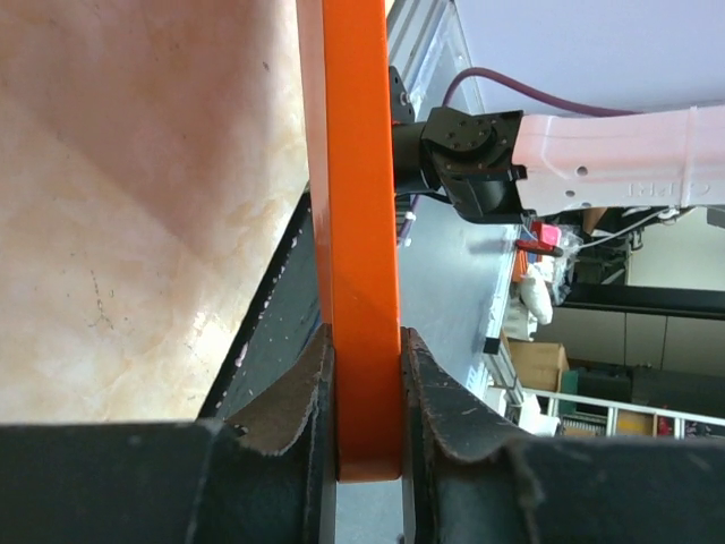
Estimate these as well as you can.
I need to know which of pixel (95, 59) and pixel (590, 294) is farther from the camera.
Looks like pixel (590, 294).
Need to know how much deeper pixel (684, 258) is than pixel (483, 188).
That's about 394.0 centimeters.
Is pixel (637, 325) farther from the camera than pixel (151, 380), or is it the other way around?
Pixel (637, 325) is further.
How far from the camera would you say pixel (673, 98) is?
Somewhere near 66.0 centimeters.
Distance between pixel (151, 380) and pixel (483, 188) please
Looks like 26.4 centimeters.
how far is pixel (637, 325) from pixel (684, 258) in real life
Around 72.7 centimeters.
